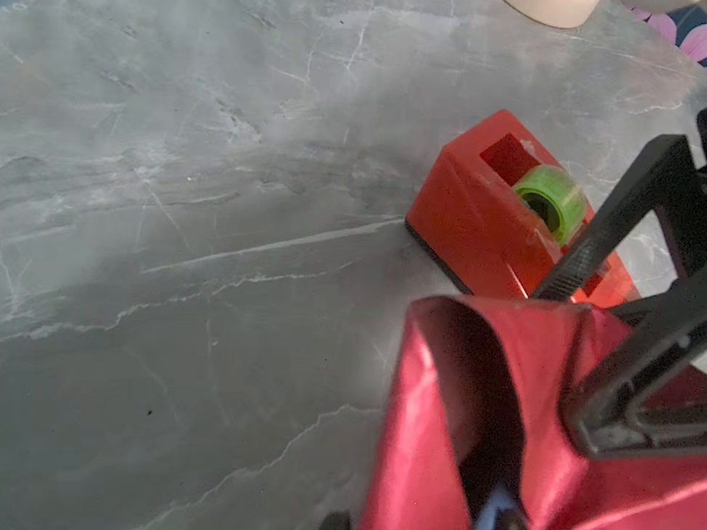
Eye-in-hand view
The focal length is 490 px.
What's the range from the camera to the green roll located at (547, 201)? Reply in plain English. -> Relative to the camera, the green roll located at (547, 201) sits at a depth of 233 millimeters.
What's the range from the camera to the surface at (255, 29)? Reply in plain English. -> Relative to the camera, the surface at (255, 29) sits at a depth of 350 millimeters.
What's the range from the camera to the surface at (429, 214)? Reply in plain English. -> Relative to the camera, the surface at (429, 214) sits at a depth of 273 millimeters.
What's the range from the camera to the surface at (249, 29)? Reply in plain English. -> Relative to the camera, the surface at (249, 29) sits at a depth of 348 millimeters.
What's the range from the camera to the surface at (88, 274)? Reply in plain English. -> Relative to the camera, the surface at (88, 274) sits at a depth of 246 millimeters.
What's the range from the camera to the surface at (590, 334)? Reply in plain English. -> Relative to the camera, the surface at (590, 334) sits at a depth of 122 millimeters.
